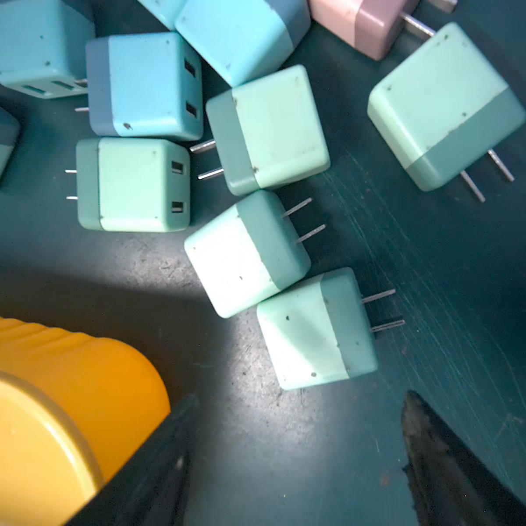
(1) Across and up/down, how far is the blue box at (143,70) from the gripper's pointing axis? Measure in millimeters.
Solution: To line the gripper up with the blue box at (143,70) in its own frame, it should move 68 millimetres to the left and 96 millimetres up.
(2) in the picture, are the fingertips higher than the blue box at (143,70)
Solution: No.
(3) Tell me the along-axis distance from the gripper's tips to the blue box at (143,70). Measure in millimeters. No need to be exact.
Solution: Moving straight along its axis, the tool tip reaches the level of the blue box at (143,70) after 88 millimetres.
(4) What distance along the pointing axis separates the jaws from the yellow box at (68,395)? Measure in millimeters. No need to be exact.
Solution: Ignoring sideways offset, the yellow box at (68,395) is ahead of the fingertips along the gripper's pointing direction by 14 millimetres.
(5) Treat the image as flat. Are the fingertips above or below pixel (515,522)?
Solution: The fingertips appear above pixel (515,522) in the image.
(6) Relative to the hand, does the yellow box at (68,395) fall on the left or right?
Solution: Horizontally, the yellow box at (68,395) is offset from the gripper to the left.
